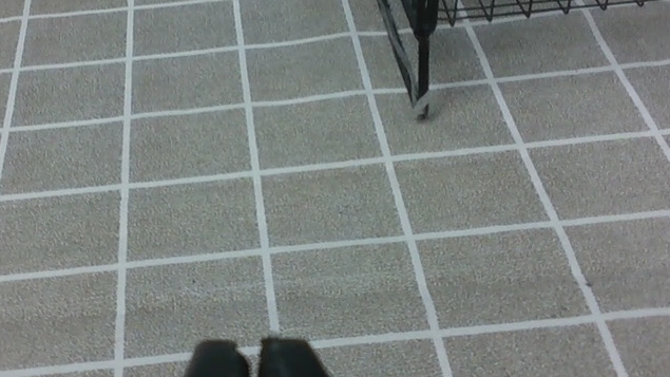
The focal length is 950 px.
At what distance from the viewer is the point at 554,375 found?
28.8 centimetres

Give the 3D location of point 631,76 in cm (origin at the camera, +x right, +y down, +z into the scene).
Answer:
(11.6, -4.4, 39.2)

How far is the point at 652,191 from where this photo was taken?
0.345 meters

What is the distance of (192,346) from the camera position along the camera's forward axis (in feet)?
0.957

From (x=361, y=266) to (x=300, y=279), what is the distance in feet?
0.068

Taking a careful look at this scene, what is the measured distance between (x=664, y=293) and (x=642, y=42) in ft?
0.447

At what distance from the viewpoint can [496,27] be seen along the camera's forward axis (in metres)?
0.417

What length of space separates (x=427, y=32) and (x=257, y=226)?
96 millimetres

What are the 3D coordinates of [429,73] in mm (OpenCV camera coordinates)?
(38, -47, 393)

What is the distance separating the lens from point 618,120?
373mm

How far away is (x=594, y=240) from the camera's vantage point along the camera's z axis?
1.073 ft

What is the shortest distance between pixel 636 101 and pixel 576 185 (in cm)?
5.6

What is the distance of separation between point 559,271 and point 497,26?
140mm

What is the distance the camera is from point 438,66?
39.6 cm

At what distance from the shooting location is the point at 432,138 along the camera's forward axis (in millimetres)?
364

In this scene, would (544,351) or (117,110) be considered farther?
(117,110)

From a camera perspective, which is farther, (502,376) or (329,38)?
(329,38)

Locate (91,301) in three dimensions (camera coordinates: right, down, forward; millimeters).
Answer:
(-79, 37, 304)

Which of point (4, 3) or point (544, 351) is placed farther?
point (4, 3)

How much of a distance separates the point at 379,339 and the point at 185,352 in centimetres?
6.0

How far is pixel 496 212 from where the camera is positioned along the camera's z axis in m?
0.337
